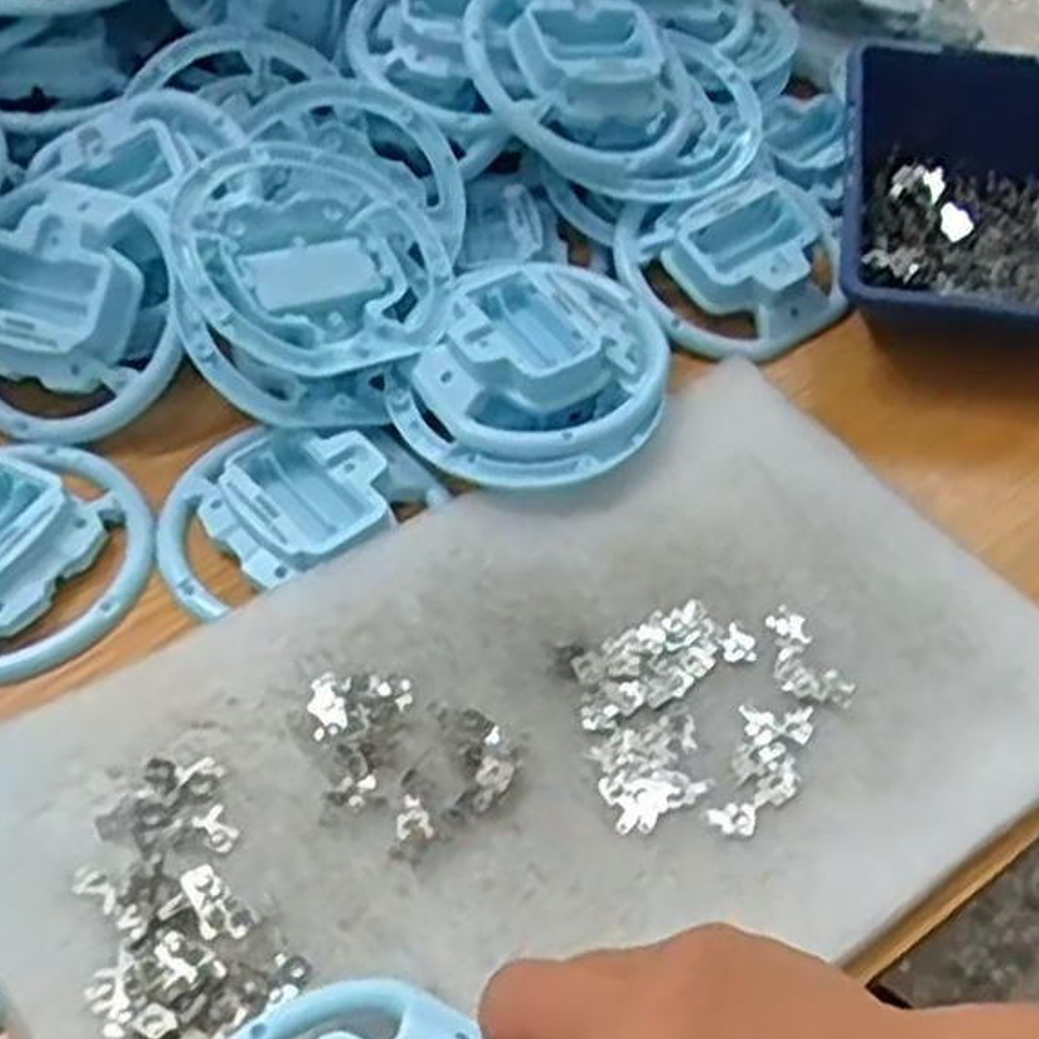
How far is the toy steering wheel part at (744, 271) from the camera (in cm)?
52.9
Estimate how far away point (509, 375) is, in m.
0.460
